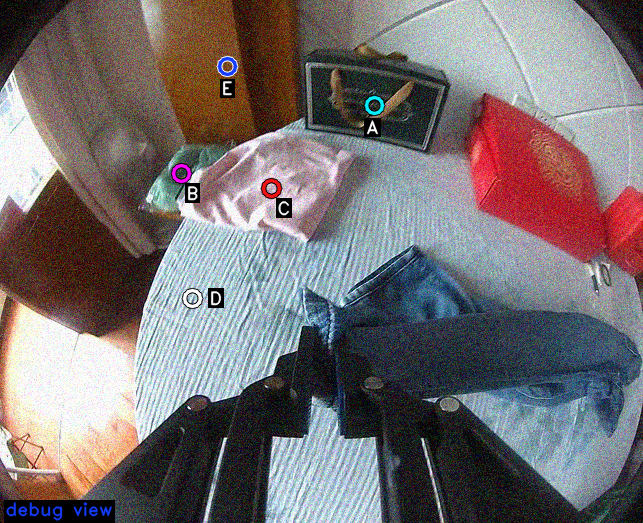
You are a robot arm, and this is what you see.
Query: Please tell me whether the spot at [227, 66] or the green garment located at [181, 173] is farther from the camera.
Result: the green garment located at [181, 173]
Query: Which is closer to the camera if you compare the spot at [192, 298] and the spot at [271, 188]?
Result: the spot at [192, 298]
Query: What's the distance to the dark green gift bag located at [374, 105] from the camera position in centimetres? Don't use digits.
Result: forty centimetres
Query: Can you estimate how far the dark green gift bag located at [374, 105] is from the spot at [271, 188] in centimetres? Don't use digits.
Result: twenty-seven centimetres
